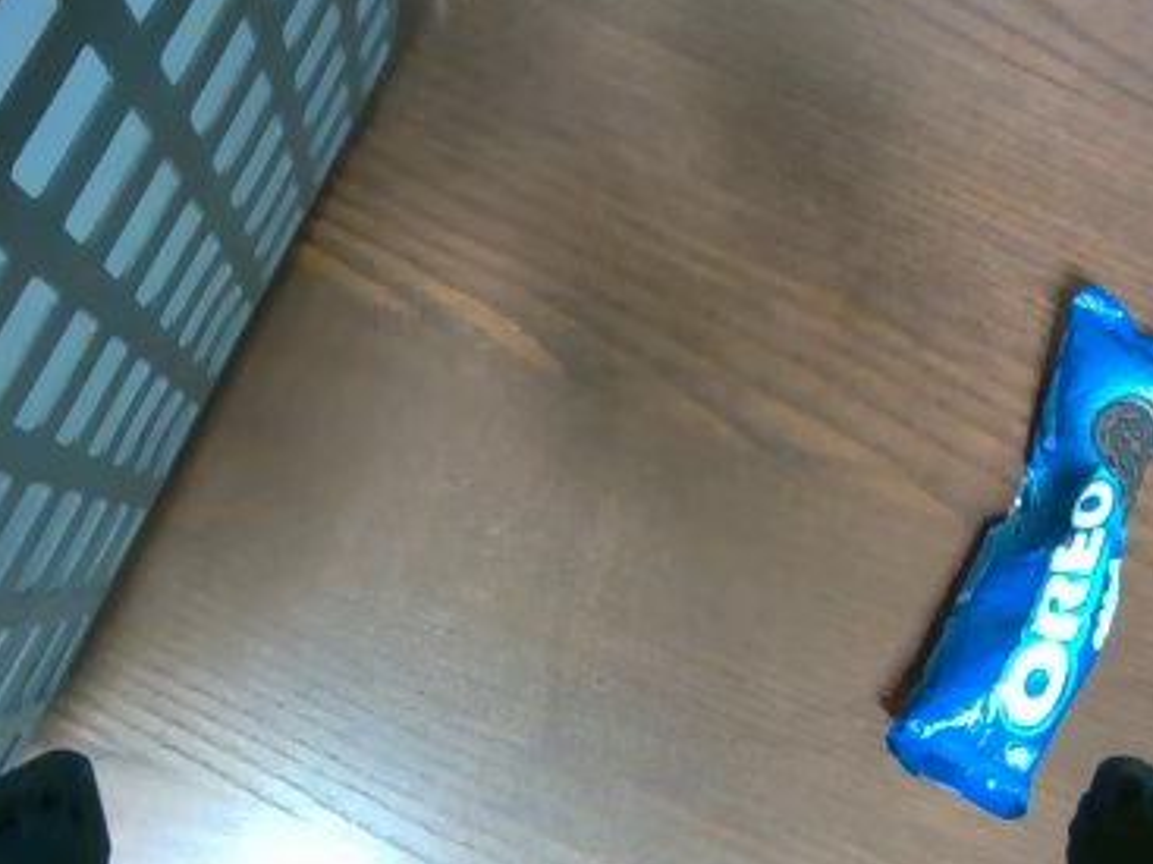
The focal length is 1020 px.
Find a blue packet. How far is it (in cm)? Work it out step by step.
Position in the image: (1038, 601)
Edges: (954, 790), (1147, 336)
Size in the image = √((1147 − 954)² + (790 − 336)²) = 493 px
Physical size ≈ 18.1 cm
Distance = focal length × physical size / size in the image = 1020 × 18.1 / 493 = 37.4 cm
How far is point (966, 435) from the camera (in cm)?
39.3
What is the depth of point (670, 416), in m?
0.382
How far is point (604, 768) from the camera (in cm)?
36.1
